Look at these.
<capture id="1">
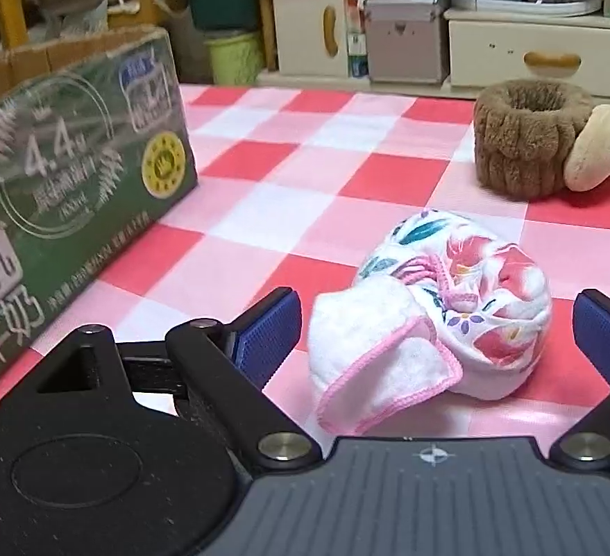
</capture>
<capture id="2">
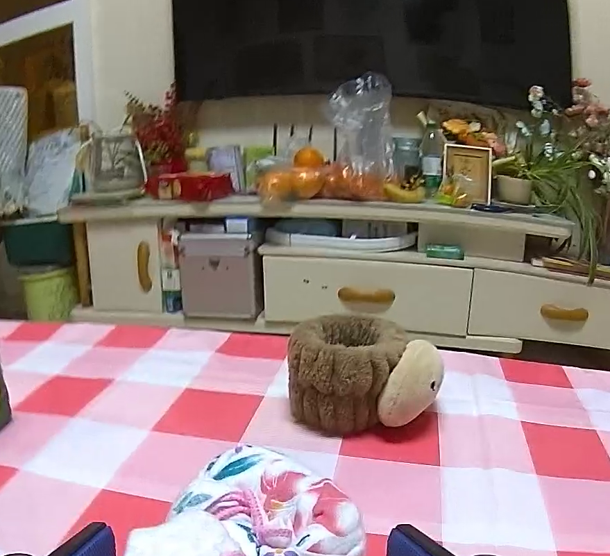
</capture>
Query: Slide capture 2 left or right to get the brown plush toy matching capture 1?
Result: right
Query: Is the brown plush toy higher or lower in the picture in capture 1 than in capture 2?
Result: higher
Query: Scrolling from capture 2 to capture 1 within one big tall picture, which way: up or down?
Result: down
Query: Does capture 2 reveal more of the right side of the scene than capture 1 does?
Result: yes
